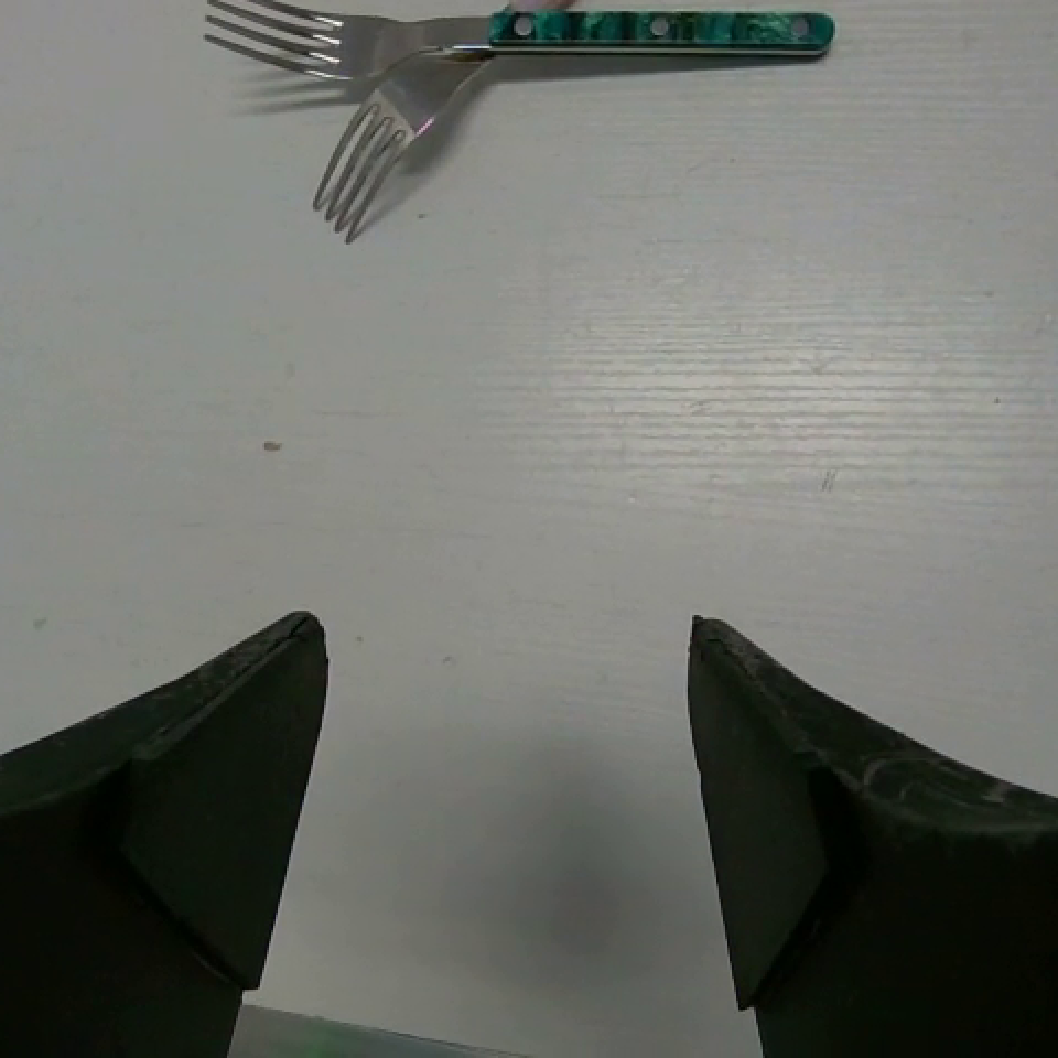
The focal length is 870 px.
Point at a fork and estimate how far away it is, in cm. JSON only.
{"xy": [422, 87], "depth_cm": 30.6}
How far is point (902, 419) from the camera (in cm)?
27.9
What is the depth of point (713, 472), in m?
0.29
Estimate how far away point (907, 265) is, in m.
0.28
